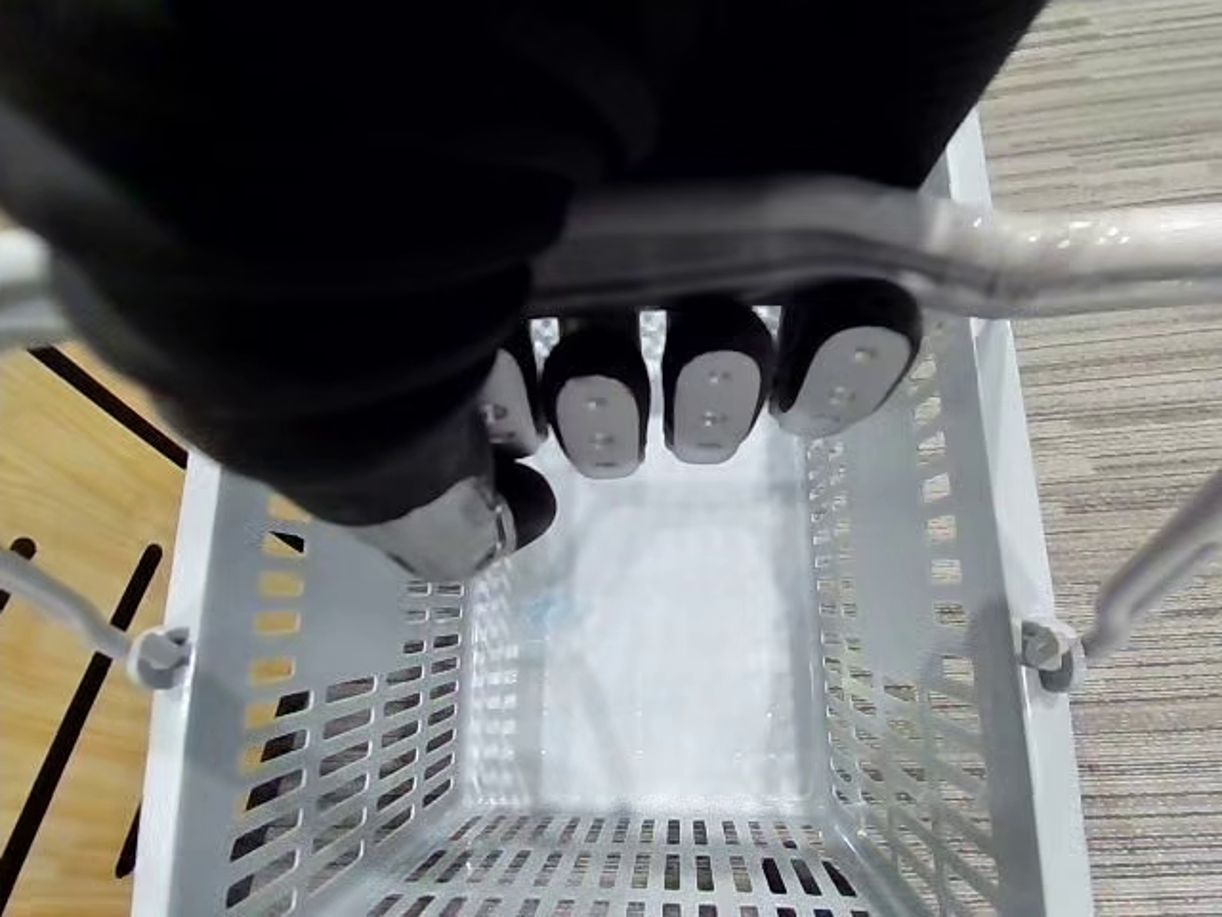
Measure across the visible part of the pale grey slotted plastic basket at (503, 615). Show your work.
Actual size ≈ 24.0 cm
Opposite edges: (168, 615), (1037, 615)
Size in the image = 1037 - 168 = 869 px
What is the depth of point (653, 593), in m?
0.36
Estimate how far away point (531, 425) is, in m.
0.10
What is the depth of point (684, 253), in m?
0.07
